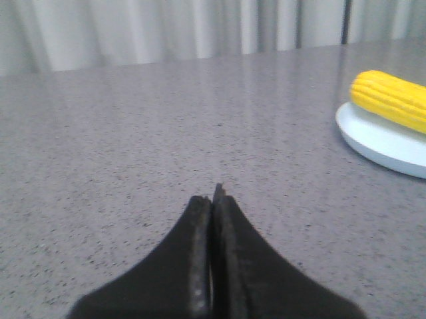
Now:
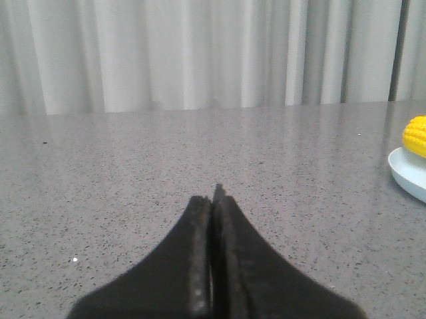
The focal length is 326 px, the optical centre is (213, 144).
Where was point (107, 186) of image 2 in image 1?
[64, 163]
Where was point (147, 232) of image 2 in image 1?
[111, 212]
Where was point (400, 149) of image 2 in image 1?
[348, 104]
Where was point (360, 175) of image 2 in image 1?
[312, 133]
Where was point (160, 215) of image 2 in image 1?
[123, 192]
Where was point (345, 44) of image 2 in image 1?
out of view
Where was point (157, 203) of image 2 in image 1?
[118, 179]
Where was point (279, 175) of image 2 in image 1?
[237, 138]
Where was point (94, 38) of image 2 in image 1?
out of view
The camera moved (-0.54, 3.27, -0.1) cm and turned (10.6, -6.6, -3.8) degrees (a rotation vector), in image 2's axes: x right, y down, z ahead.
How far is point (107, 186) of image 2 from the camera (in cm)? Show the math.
Same point in image 1: (64, 163)
Lens distortion: small
Without the rotation = (64, 163) rotated by (-10.6, 6.6, 3.8) degrees = (101, 214)
Parallax in y = 214 - 186 = 28 px
Pixels from centre = 214 - 144 = 70 px
Depth = (focal length * move down - pixels from centre * move ahead) / parallax = (326 * 3.27 - 70 * (-0.1)) / 28 = (1066.02 - (-7)) / 28 = 1073.02 / 28 = 38.3 cm
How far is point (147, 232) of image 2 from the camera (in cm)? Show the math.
Same point in image 1: (111, 212)
Lens distortion: small
Without the rotation = (111, 212) rotated by (-10.6, 6.6, 3.8) degrees = (140, 269)
Parallax in y = 269 - 232 = 37 px
Pixels from centre = 269 - 144 = 125 px
Depth = (focal length * move down - pixels from centre * move ahead) / parallax = (326 * 3.27 - 125 * (-0.1)) / 37 = (1066.02 - (-12.5)) / 37 = 1078.52 / 37 = 29.1 cm
